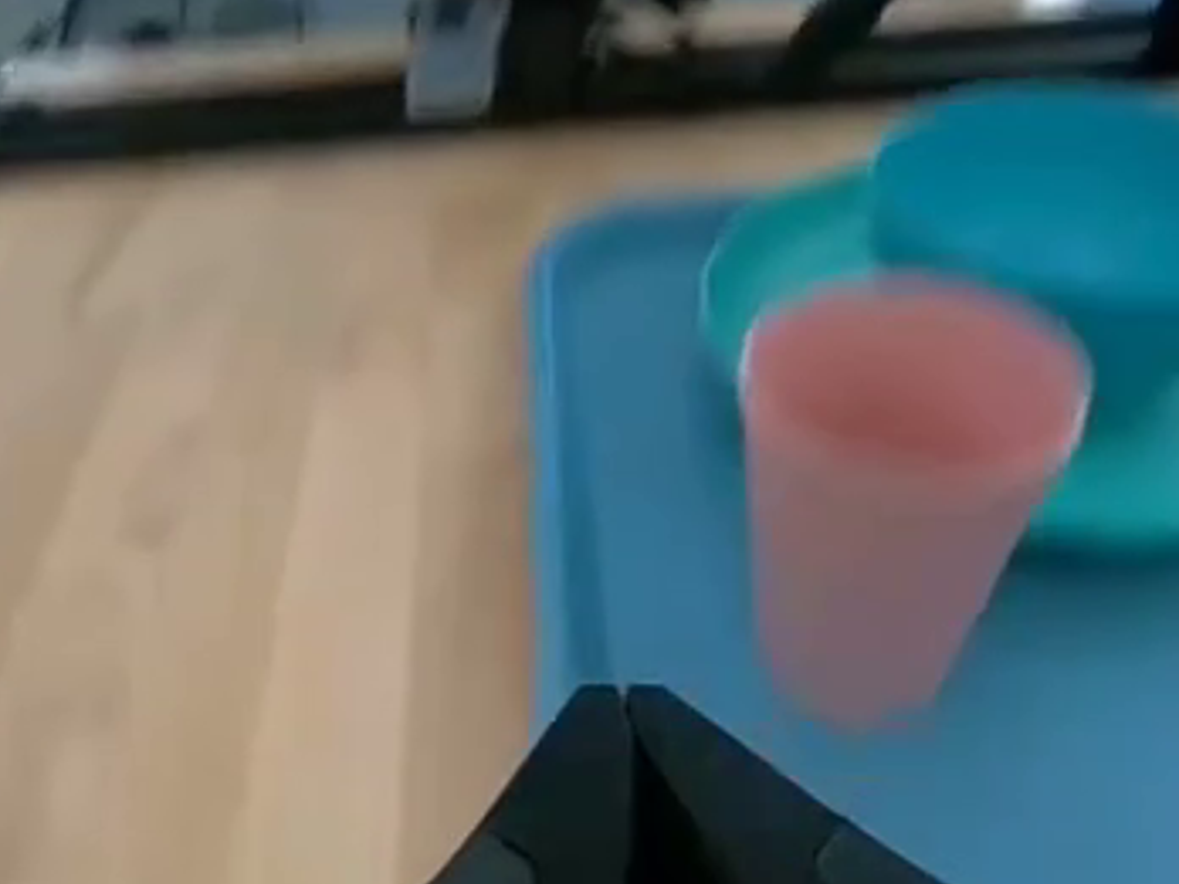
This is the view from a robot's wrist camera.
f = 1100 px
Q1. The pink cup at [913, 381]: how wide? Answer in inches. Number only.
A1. 2.8

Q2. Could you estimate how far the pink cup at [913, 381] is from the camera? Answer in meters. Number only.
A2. 0.295

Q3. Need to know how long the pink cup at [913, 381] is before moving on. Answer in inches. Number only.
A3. 4.8

